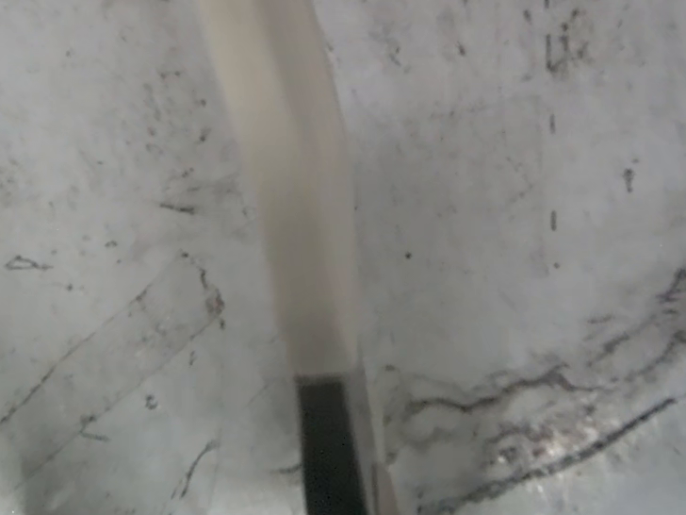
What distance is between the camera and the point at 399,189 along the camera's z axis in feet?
0.357

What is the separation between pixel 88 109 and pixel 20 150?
0.015 m

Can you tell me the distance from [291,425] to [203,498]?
0.022 m

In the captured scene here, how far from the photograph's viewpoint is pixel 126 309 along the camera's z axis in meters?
0.115

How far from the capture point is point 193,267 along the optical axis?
0.113 metres

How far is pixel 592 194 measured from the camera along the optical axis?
0.107m

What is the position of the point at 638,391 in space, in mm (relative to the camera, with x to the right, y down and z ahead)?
(50, 21, 112)

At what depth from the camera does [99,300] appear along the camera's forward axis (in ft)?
0.379

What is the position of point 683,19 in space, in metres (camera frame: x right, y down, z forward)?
(0.055, -0.036, 0.102)

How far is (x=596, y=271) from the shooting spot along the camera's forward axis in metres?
0.109

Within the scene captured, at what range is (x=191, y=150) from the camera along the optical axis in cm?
11.0

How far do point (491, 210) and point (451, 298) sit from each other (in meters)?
0.016

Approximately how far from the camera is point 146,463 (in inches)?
4.73

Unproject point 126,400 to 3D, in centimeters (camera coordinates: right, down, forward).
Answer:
(-4.1, 2.4, 11.8)

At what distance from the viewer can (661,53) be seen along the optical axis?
0.337 ft

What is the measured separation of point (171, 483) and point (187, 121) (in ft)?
0.206

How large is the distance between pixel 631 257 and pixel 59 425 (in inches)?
4.20
